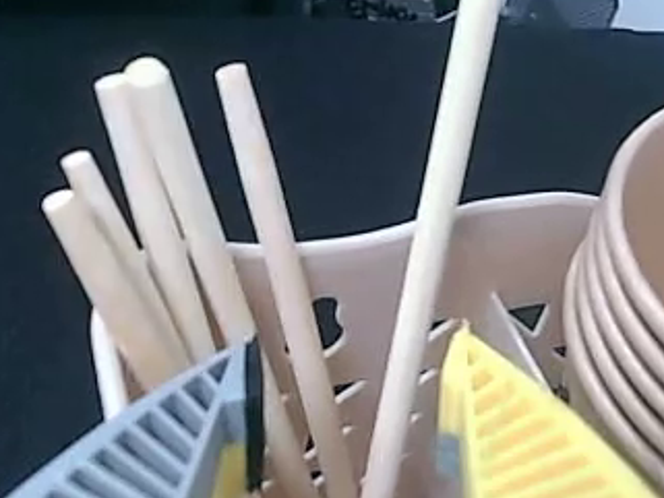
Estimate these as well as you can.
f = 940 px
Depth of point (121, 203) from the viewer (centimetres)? I'd say 34.4 centimetres.
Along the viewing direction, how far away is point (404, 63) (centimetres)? 42.1 centimetres, roughly.
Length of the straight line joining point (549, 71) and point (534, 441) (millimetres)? It's about 349 millimetres.
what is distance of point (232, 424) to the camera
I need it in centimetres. Roughly 11.7 centimetres from the viewpoint.
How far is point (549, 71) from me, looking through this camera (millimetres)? It's roughly 432 millimetres from the lens.
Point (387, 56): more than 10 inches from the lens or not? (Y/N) Y
